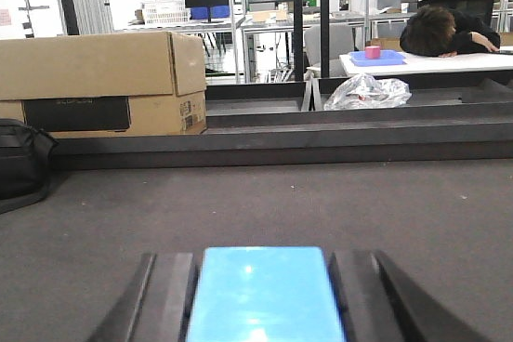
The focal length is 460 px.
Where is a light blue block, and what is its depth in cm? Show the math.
Pixel: (266, 310)
Endpoints: (189, 322), (341, 322)
Size in pixels = 341 − 189 = 152 px
Physical size ≈ 2.8 cm
Depth = focal length × physical size ÷ size in pixels = 460 × 2.8 ÷ 152 = 8.5 cm
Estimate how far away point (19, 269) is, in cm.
67.8
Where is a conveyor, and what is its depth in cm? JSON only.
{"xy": [335, 213], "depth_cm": 76.3}
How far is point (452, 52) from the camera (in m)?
2.211
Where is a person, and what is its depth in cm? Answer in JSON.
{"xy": [447, 32], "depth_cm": 216.8}
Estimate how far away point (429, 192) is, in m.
0.808
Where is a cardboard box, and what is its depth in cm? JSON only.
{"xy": [85, 83], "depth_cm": 97.7}
